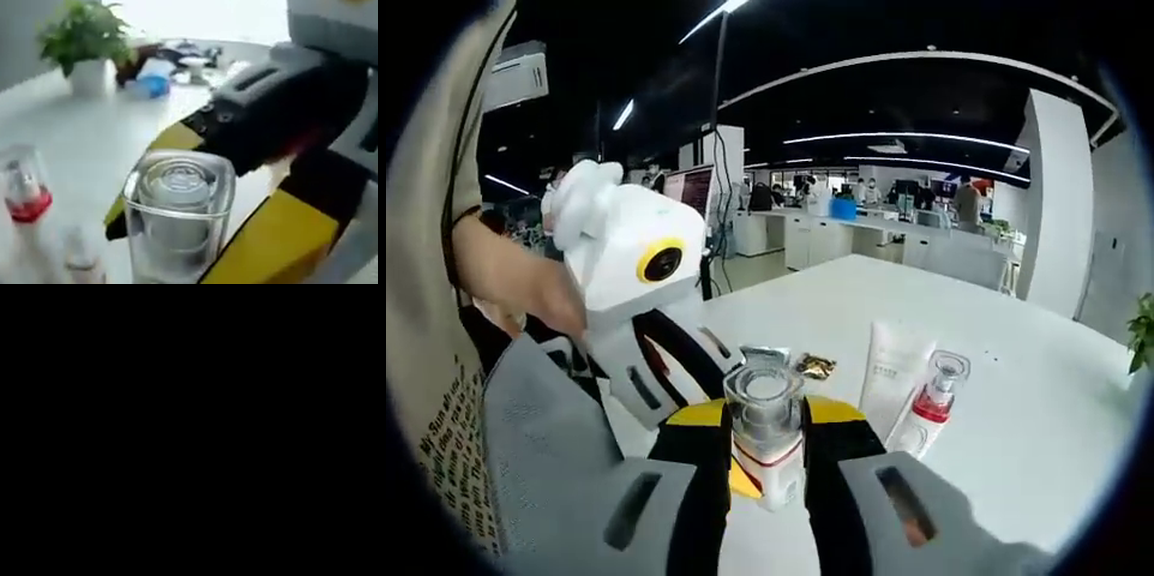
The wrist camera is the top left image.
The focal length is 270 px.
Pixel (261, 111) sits 0.109m from the camera.
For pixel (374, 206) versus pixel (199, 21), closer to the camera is pixel (374, 206).
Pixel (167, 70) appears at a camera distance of 0.914m.
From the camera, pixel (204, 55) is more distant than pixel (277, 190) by 1.304m.
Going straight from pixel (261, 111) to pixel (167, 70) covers 0.844m.
